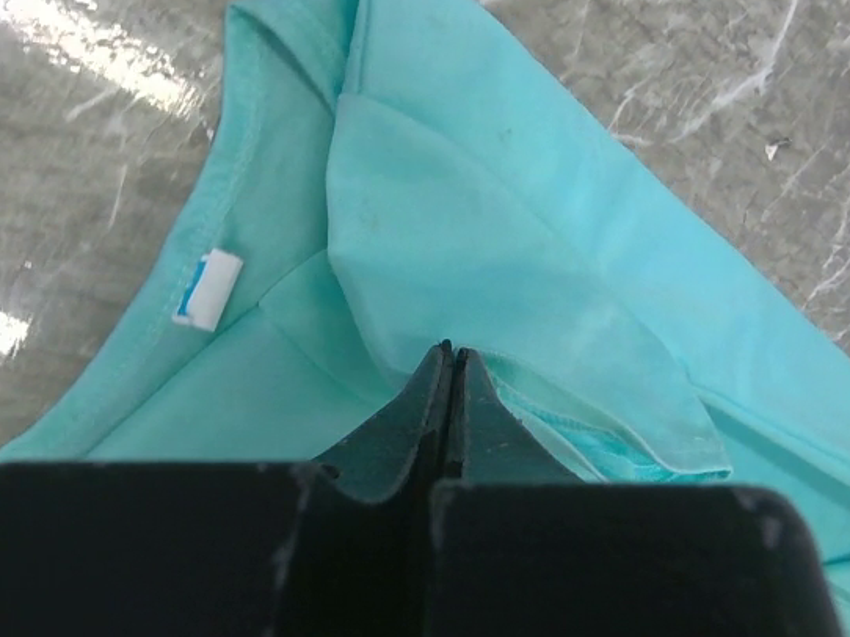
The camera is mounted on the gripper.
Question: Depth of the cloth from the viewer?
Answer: 0.22 m.

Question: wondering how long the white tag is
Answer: 0.03 m.

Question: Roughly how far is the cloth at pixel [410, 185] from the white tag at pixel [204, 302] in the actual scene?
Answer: 0.08 m.

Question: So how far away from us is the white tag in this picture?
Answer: 0.20 m.

